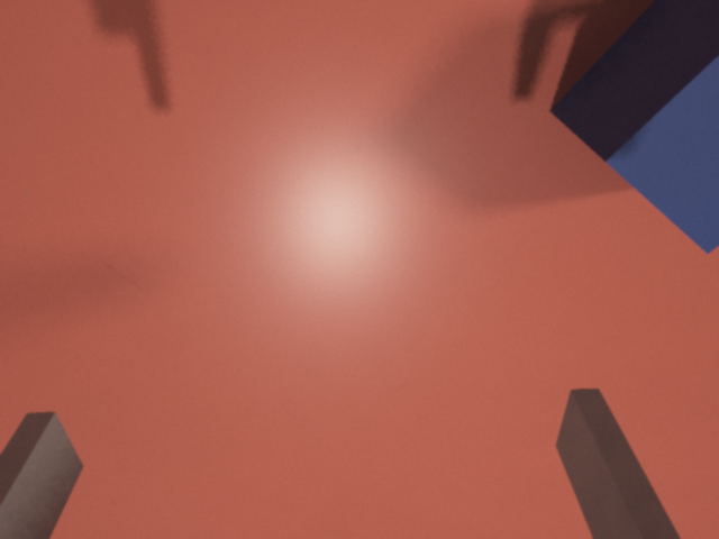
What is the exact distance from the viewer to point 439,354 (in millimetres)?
223

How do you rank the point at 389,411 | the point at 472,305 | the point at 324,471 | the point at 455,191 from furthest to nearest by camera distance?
the point at 324,471 → the point at 389,411 → the point at 472,305 → the point at 455,191

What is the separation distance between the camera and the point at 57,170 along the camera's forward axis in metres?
0.18

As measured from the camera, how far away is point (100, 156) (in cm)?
17.5

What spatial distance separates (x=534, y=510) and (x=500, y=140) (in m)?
0.21

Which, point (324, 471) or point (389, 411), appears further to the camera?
point (324, 471)

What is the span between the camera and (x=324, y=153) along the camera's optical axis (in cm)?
17.5

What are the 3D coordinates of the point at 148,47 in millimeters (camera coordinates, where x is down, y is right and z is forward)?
(-66, -63, 157)

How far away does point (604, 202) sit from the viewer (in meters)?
0.19

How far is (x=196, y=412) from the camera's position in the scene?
24.1 cm

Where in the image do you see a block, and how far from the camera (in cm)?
(658, 112), 12.4 cm

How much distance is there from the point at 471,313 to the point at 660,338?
0.268ft

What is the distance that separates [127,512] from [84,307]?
138 millimetres

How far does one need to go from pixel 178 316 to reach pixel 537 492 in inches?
8.02

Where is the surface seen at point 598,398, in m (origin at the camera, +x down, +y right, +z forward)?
(0.025, 0.047, 0.102)

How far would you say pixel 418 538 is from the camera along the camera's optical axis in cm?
29.8

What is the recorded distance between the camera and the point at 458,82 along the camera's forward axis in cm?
16.3

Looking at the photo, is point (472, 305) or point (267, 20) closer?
point (267, 20)
